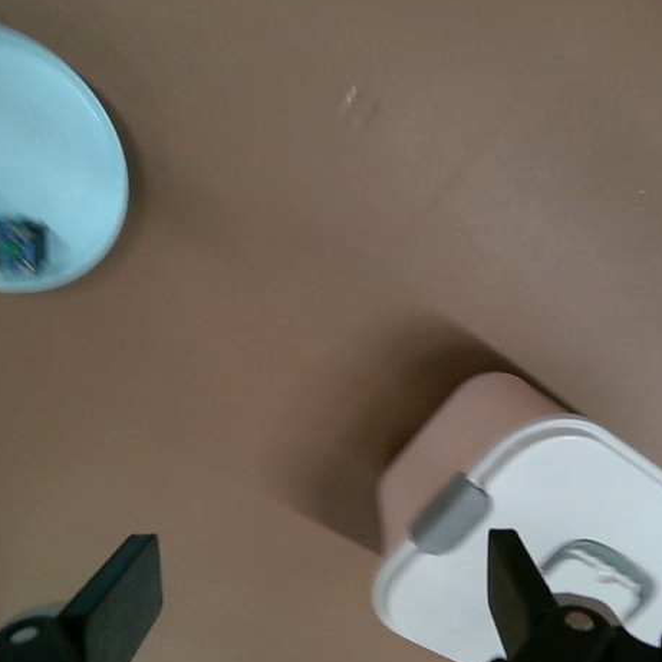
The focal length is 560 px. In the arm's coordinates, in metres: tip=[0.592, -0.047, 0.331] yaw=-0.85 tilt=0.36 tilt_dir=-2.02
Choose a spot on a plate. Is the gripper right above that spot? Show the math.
Plate: at (5, 134)
Spot straight below the gripper: (290, 248)
Error right in the image ≈ -0.203 m
Error up in the image ≈ 0.097 m
Image right, in the arm's axes = (cos(yaw), sin(yaw)) = (cos(-0.85), sin(-0.85)) = (0.660, -0.751)
Image up, in the arm's axes = (-sin(yaw), cos(yaw)) = (0.751, 0.660)
Move = error right × image right + error up × image up = -0.203 × (0.660, -0.751) + 0.097 × (0.751, 0.660) = (-0.061, 0.216) m
Goal = tip + move = (0.592, -0.047) + (-0.061, 0.216) = (0.531, 0.169) m
Length of the move = √((-0.061)² + 0.216²) = 0.224 m
Lined up (within 0.02 m)? 0.224 ≥ 0.02, so no
